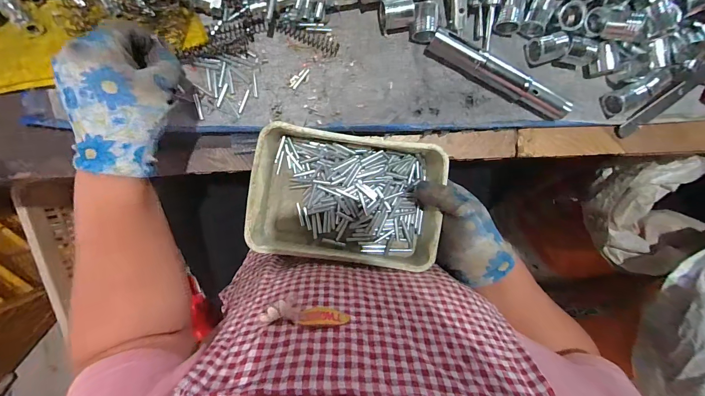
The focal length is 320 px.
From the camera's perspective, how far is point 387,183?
36.8 cm

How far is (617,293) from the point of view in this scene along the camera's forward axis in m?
0.593

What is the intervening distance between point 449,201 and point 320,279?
148 mm

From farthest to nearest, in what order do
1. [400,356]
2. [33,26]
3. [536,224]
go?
[536,224]
[33,26]
[400,356]

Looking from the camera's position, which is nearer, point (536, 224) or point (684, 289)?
point (684, 289)

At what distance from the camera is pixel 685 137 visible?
0.440 metres

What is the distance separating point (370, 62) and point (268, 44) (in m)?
0.118

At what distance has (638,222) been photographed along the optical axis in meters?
0.546

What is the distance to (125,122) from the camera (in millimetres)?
244

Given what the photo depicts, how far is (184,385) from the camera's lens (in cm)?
20.0

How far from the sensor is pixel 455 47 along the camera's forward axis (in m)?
0.359

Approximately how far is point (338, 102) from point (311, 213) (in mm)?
133

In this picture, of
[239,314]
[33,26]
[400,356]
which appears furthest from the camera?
[33,26]

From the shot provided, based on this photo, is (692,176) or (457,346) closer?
(457,346)

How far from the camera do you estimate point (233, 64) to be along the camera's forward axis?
0.358 metres

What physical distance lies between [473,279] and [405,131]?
0.181 metres

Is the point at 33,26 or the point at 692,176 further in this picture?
the point at 692,176

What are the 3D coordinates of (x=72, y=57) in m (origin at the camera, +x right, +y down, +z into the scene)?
(-0.200, -0.100, 0.228)

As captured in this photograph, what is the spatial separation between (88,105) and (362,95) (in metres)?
0.255

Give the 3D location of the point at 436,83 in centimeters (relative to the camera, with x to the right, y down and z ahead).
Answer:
(10.0, -13.7, 38.2)

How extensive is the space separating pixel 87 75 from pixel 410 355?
1.019 feet

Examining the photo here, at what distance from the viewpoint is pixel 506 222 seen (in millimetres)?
908

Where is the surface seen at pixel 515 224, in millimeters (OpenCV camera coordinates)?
(447, 73, 876)
